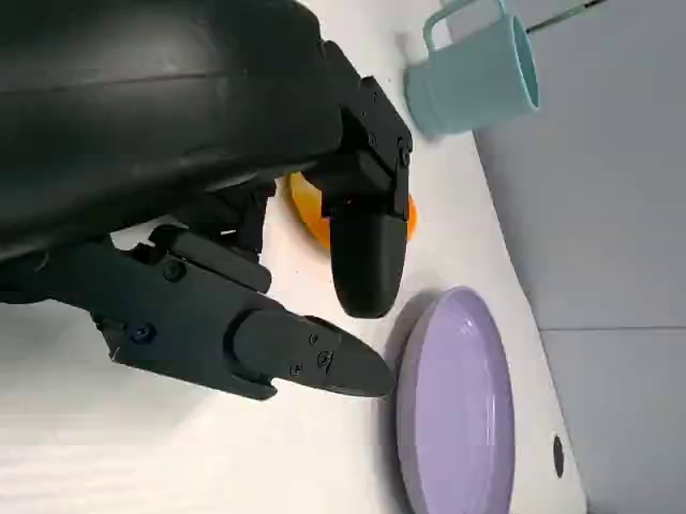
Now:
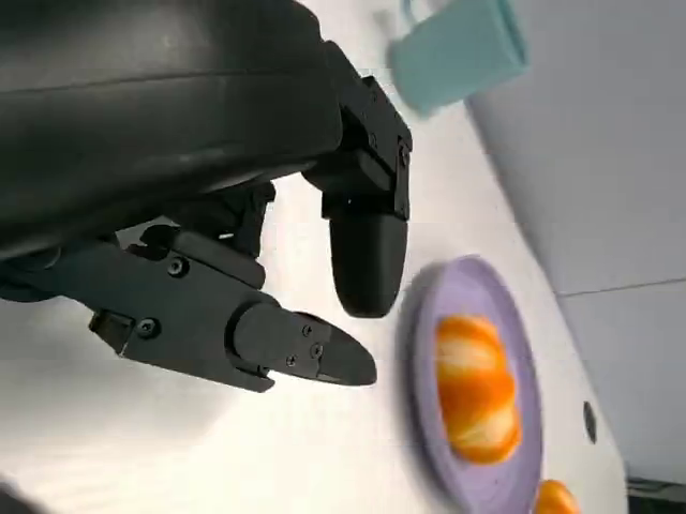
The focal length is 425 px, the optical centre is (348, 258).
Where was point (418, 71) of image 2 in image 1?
[432, 98]
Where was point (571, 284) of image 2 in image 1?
[555, 319]
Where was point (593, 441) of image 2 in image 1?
[559, 474]
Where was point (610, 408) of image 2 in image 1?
[579, 445]
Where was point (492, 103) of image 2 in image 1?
[498, 134]
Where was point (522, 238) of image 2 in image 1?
[512, 269]
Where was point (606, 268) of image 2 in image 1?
[590, 308]
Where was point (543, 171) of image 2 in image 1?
[541, 207]
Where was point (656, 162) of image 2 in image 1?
[650, 212]
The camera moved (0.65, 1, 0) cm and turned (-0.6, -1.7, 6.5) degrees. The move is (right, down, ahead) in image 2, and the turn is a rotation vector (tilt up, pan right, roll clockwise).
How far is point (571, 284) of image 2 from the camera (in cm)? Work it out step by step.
Same point in image 1: (555, 319)
Lens distortion: small
With the camera's turn undone = (555, 319) rotated by (0.6, 1.7, -6.5) degrees = (576, 291)
Shift in y = 291 - 284 = 7 px, too small to triangulate
Estimated depth ≈ 56.0 cm
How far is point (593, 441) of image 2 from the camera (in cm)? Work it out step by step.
Same point in image 1: (559, 474)
Lens distortion: small
With the camera's turn undone = (559, 474) rotated by (0.6, 1.7, -6.5) degrees = (597, 446)
Shift in y = 446 - 441 = 5 px, too small to triangulate
Estimated depth ≈ 57.4 cm
